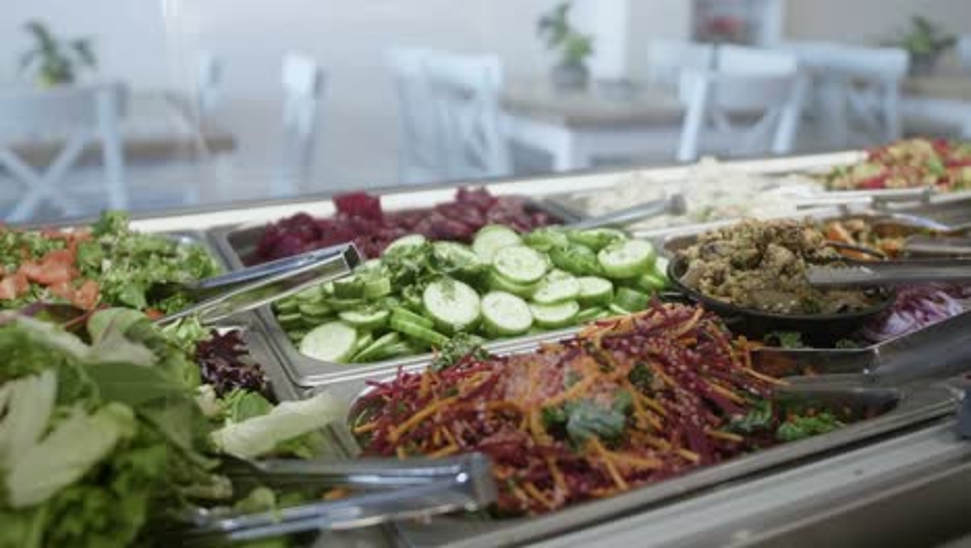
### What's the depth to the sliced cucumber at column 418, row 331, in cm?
95.6 cm

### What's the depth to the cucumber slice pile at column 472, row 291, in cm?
100.7 cm

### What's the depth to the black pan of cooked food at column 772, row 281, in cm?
96.8 cm

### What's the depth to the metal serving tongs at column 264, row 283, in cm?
94.6 cm

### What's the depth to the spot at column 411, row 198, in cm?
125.8 cm

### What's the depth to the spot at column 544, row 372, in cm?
81.9 cm

